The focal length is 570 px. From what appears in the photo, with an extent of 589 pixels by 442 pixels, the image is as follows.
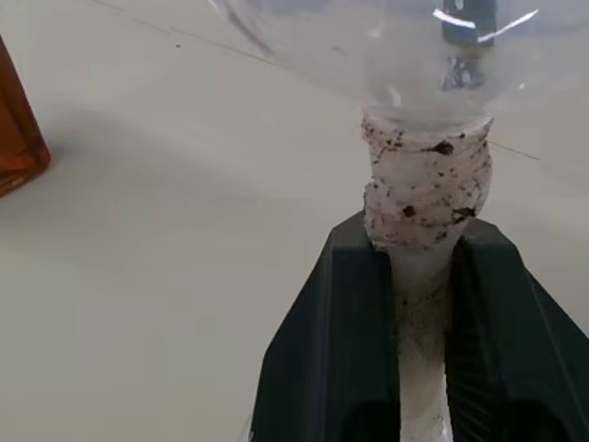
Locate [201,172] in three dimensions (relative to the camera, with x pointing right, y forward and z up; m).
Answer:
(-0.037, 0.234, 0.020)

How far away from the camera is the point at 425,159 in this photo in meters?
0.067

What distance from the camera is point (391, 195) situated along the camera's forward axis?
0.235ft

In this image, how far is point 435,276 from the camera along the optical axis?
77 millimetres

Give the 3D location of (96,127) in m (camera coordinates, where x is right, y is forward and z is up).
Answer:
(-0.094, 0.278, 0.045)

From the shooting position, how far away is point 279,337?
0.231 ft

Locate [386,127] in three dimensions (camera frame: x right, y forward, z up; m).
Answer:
(0.011, 0.067, 0.011)

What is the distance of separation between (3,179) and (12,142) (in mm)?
16

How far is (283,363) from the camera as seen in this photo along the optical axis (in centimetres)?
6.6

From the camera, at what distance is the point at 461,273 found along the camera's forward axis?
75 mm

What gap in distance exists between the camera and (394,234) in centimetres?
7.5

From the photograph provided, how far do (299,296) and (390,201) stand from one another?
0.017 meters

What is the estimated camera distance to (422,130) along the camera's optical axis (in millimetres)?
66

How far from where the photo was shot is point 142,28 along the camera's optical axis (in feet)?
1.225

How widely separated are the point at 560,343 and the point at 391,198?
2.6 cm
